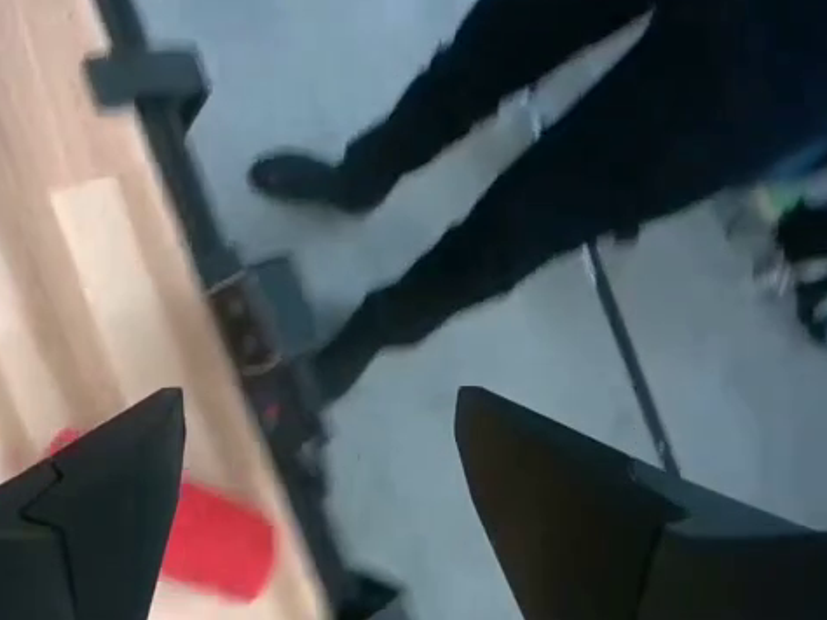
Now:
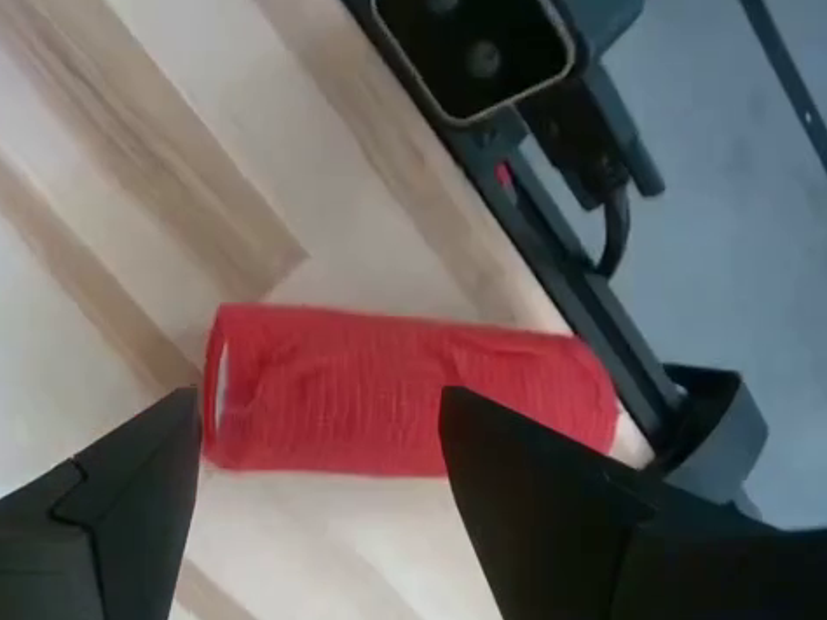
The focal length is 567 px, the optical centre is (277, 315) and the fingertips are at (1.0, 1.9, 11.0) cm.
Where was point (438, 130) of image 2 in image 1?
[241, 372]
